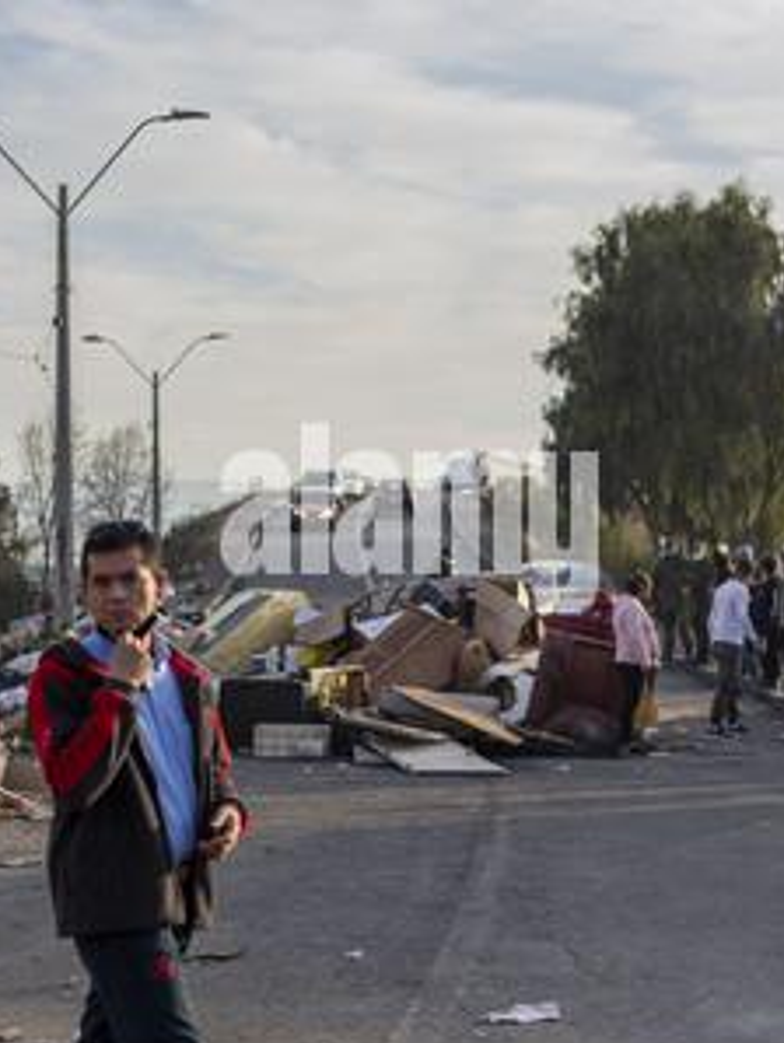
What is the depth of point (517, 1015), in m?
7.494
